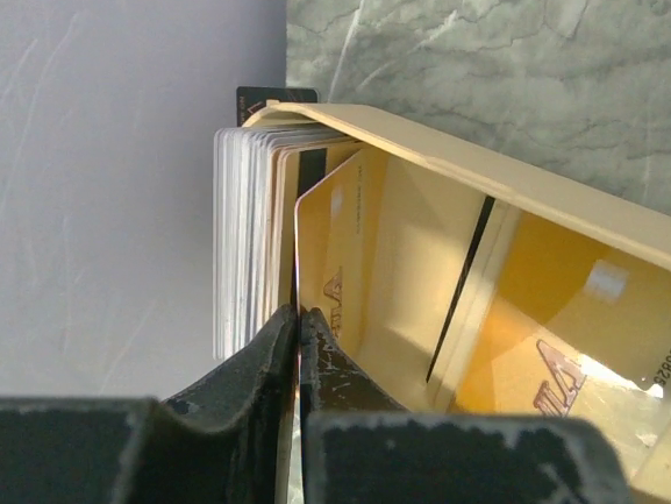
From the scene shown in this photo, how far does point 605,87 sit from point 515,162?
0.029 m

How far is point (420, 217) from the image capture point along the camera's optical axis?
0.579 ft

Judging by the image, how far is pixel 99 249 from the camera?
0.204m

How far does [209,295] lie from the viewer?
25.3 cm

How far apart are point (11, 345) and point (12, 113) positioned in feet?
0.284

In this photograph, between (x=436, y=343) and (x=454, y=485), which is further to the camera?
(x=436, y=343)

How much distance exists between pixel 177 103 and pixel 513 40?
136 millimetres

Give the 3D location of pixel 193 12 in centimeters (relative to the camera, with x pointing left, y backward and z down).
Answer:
(6.0, -20.9, -10.0)

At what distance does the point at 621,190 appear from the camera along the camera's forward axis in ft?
0.458

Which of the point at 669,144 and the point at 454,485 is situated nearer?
the point at 454,485

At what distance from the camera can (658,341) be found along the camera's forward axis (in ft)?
0.429

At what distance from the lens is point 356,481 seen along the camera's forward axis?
0.102ft

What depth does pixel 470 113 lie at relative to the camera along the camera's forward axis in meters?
0.165

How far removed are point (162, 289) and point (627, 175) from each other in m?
0.189

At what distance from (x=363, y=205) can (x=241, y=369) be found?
9.3cm

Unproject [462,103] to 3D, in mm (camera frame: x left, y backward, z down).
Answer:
(-41, -166, -49)

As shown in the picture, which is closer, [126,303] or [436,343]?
[436,343]

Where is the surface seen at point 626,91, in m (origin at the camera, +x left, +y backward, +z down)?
(-0.077, -0.134, -0.042)

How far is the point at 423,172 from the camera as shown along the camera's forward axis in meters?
0.171

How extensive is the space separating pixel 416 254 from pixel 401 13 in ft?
0.275

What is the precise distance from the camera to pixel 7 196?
17.4 cm

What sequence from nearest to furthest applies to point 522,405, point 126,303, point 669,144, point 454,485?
point 454,485
point 669,144
point 522,405
point 126,303

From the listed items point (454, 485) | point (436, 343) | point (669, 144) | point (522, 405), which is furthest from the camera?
point (436, 343)
